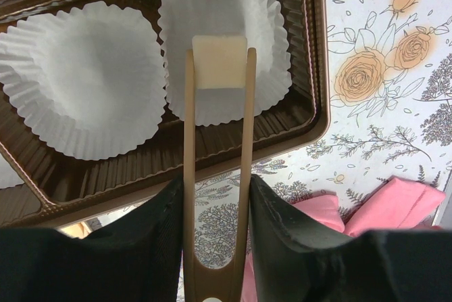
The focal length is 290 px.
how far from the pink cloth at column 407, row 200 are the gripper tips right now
0.230 m

